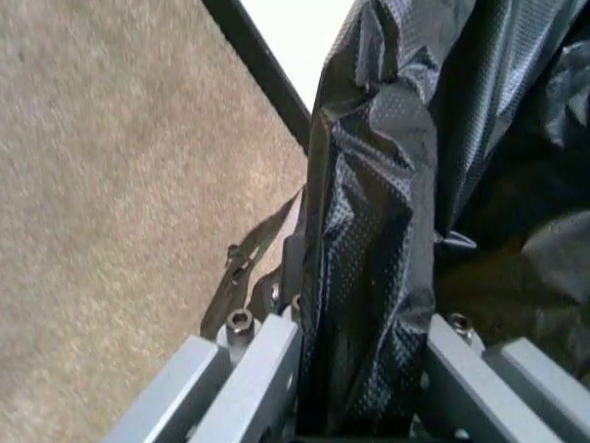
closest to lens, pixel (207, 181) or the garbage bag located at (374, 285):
the garbage bag located at (374, 285)
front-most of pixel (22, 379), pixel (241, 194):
pixel (22, 379)
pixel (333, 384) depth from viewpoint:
8 cm
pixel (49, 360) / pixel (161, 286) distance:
12 cm
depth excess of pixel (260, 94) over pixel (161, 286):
14 cm
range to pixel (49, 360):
30 cm
